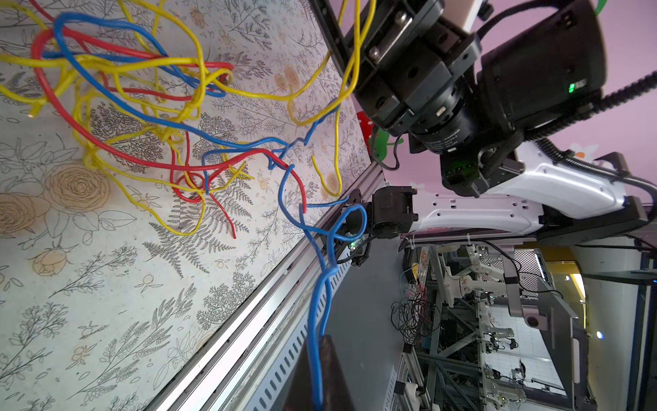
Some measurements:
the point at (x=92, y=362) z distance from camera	183 millimetres
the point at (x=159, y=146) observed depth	239 millimetres
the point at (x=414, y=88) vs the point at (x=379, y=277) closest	The point at (x=414, y=88)
